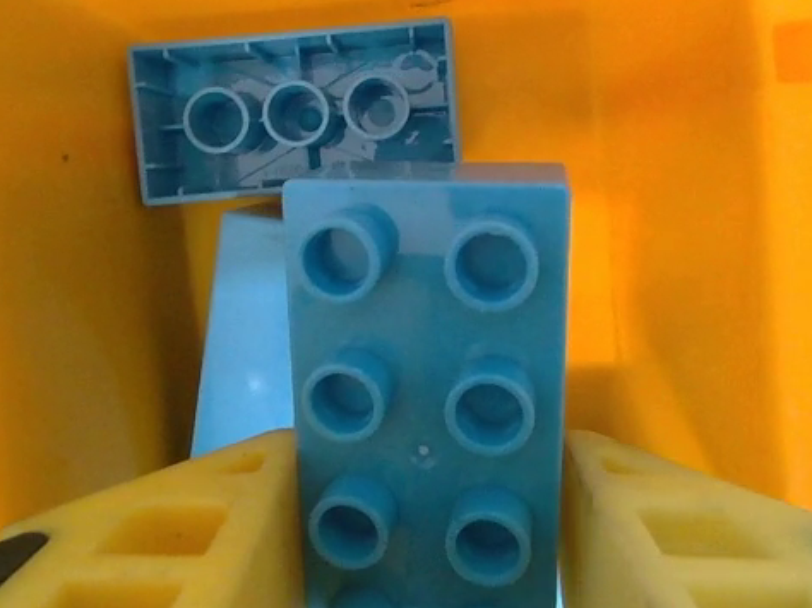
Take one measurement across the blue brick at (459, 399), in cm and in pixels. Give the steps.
Actual size ≈ 2.9 cm
Opposite edges: (295, 399), (561, 399)
Size in pixels = 561 - 295 = 266 px
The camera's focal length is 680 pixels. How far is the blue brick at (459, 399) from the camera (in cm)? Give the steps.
Depth = focal length * actual size / size in pixels = 680 * 2.9 / 266 = 7.4 cm
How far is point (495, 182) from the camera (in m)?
0.069
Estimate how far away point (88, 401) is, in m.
0.112
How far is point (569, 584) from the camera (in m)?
0.083
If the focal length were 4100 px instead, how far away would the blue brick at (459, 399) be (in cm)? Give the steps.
Depth = focal length * actual size / size in pixels = 4100 * 2.9 / 266 = 44.7 cm
